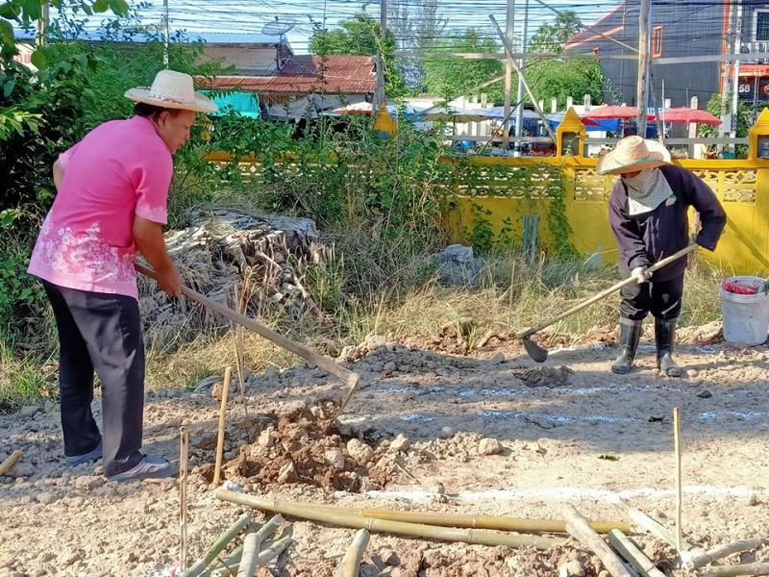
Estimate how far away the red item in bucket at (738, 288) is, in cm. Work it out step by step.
Endpoints: (722, 285), (758, 291)
Physical size ≈ 28.4 cm
Size in pixels = √((758 − 722)² + (291 − 285)²) = 36 px
Focal length ≈ 870 px
Distance from the camera = focal length × physical size ÷ size in pixels = 870 × 28.4 ÷ 36 = 686.3 cm
